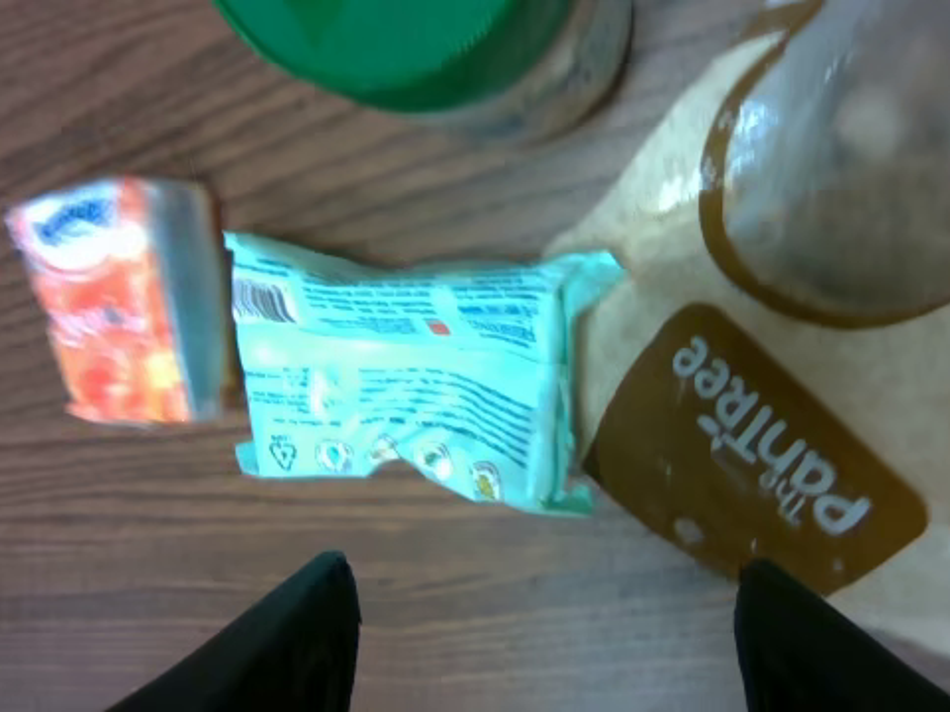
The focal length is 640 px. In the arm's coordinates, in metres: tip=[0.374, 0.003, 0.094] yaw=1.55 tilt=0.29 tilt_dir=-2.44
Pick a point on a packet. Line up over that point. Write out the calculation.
Packet: at (406, 364)
Going straight down, the gripper lands at: (616, 438)
Offset right in the image ≈ -0.059 m
Offset up in the image ≈ 0.014 m
Image right, in the arm's axes = (cos(yaw), sin(yaw)) = (cos(1.55), sin(1.55)) = (0.021, 1.000)
Image up, in the arm's axes = (-sin(yaw), cos(yaw)) = (-1.000, 0.021)
Move = offset right * image right + offset up * image up = -0.059 * (0.021, 1.000) + 0.014 * (-1.000, 0.021) = (-0.015, -0.059) m
Goal = tip + move = (0.374, 0.003) + (-0.015, -0.059) = (0.359, -0.056) m
Length of the move = sqrt((-0.015)^2 + (-0.059)^2) = 0.061 m
Lined up to begin with (within 0.02 m)? 0.061 >= 0.02, so no
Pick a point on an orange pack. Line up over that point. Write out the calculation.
Orange pack: at (117, 244)
Going straight down, the gripper lands at: (616, 438)
Offset right in the image ≈ -0.151 m
Offset up in the image ≈ 0.045 m
Image right, in the arm's axes = (cos(yaw), sin(yaw)) = (cos(1.55), sin(1.55)) = (0.021, 1.000)
Image up, in the arm's axes = (-sin(yaw), cos(yaw)) = (-1.000, 0.021)
Move = offset right * image right + offset up * image up = -0.151 * (0.021, 1.000) + 0.045 * (-1.000, 0.021) = (-0.048, -0.150) m
Goal = tip + move = (0.374, 0.003) + (-0.048, -0.150) = (0.326, -0.147) m
Length of the move = sqrt((-0.048)^2 + (-0.150)^2) = 0.157 m
Lined up to begin with (within 0.02 m)? 0.157 >= 0.02, so no
